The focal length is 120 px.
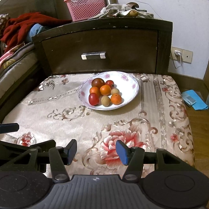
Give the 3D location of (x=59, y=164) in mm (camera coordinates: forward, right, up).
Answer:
(64, -28, -37)

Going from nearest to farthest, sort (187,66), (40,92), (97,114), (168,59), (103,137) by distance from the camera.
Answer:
(103,137) < (97,114) < (168,59) < (40,92) < (187,66)

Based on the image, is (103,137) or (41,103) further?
(41,103)

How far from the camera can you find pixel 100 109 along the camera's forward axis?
0.29 m

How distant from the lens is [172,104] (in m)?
0.30

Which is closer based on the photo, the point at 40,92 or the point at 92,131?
the point at 92,131

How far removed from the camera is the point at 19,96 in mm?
400

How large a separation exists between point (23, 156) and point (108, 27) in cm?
39.7

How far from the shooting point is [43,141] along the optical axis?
27.8 cm

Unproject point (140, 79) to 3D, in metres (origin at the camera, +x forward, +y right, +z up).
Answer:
(0.401, 0.125, 0.087)

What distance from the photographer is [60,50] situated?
1.386ft

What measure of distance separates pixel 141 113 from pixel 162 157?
0.770 ft

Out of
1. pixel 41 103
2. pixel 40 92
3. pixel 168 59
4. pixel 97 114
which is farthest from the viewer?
pixel 40 92

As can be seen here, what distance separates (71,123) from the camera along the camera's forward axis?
313 millimetres

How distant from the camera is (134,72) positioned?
425 mm

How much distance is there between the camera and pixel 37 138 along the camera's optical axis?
0.29 m

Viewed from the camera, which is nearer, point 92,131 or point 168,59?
point 92,131

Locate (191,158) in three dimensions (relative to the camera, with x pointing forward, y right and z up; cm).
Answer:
(18.5, 19.0, -11.0)

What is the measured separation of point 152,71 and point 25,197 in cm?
45.6

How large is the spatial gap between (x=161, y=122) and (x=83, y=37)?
0.37 metres

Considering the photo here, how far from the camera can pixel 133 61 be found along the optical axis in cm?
39.7

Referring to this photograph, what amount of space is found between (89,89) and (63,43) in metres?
0.22

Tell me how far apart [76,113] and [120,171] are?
20.4cm
